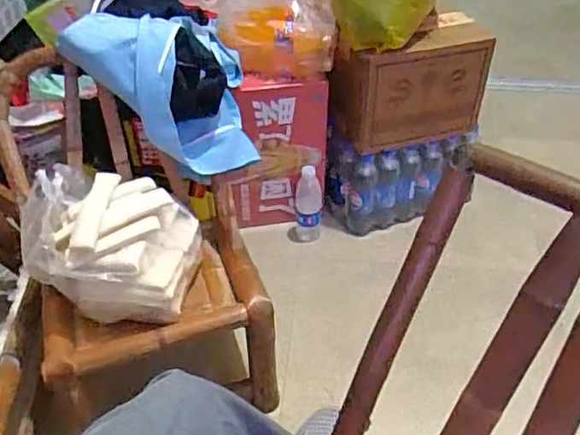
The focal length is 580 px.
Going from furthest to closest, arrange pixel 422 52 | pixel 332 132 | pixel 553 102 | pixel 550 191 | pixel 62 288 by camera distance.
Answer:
1. pixel 553 102
2. pixel 332 132
3. pixel 422 52
4. pixel 62 288
5. pixel 550 191

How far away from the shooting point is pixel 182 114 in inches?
38.56

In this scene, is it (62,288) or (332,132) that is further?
(332,132)

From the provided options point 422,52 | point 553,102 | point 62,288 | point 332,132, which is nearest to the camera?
point 62,288

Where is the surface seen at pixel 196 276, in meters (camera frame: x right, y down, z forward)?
(-0.162, 0.102, 1.017)

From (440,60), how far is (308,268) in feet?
1.860

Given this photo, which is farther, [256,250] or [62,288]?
[256,250]

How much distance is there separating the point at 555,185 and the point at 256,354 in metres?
0.644

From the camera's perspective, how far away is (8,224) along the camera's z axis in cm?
118.4

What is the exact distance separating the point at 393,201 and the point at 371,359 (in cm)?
83.0

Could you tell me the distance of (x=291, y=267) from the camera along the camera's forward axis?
55.65 inches

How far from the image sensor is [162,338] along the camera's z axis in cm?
93.1

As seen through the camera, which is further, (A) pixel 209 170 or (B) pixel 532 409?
(A) pixel 209 170

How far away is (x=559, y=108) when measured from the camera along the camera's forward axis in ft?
6.305

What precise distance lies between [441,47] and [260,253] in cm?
64.0

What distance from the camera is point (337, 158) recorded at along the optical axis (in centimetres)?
140.0

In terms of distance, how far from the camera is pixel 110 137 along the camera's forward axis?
1055 millimetres

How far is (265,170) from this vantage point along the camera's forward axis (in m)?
1.396

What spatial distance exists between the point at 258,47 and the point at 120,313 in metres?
0.619

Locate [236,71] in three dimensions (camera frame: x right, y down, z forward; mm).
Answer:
(-113, -309, 1226)

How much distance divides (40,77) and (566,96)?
165.3 cm

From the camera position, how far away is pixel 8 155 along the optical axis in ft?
3.107

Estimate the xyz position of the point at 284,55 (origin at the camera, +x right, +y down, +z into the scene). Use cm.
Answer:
(-1.1, -34.5, 123.0)
